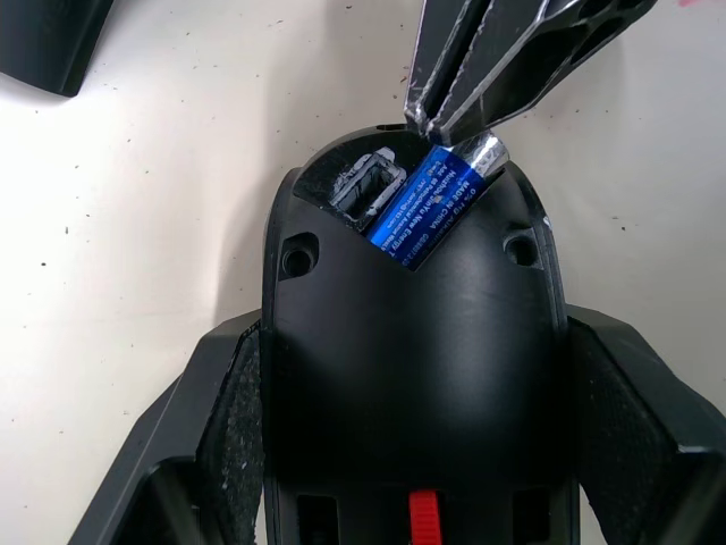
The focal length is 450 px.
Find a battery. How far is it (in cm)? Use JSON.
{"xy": [455, 175], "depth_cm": 8.5}
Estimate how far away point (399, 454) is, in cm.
7.5
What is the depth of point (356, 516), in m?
0.074
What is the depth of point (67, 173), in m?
0.119
